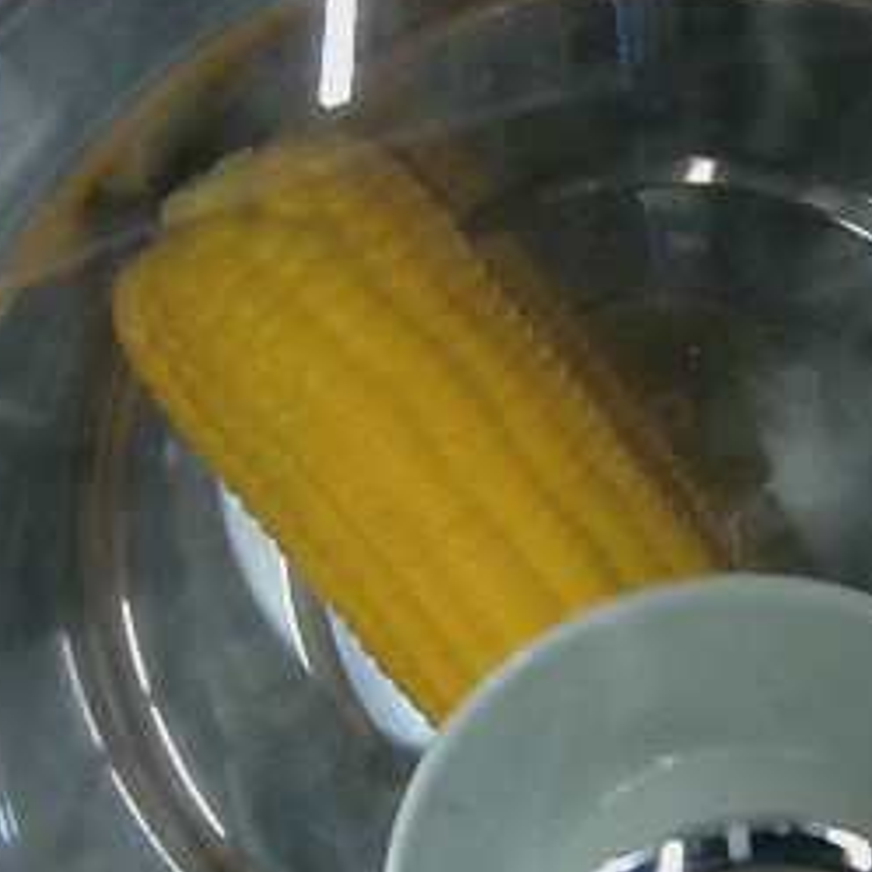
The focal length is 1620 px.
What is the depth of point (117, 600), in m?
0.244
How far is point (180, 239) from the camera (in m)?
0.214
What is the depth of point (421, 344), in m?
0.220
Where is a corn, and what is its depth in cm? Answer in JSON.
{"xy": [464, 485], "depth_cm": 22.2}
